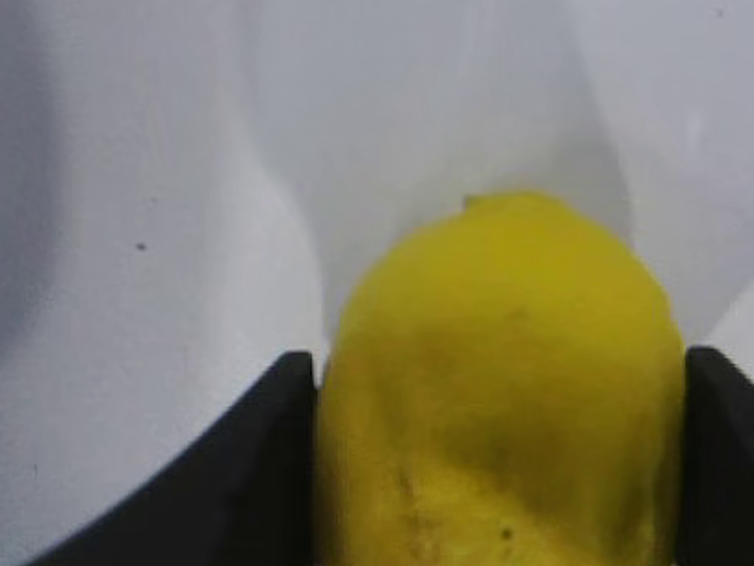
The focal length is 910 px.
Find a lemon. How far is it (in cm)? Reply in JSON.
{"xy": [494, 442], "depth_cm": 9.9}
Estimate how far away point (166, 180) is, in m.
0.13
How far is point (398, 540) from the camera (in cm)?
10.0
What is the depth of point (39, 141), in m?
0.13
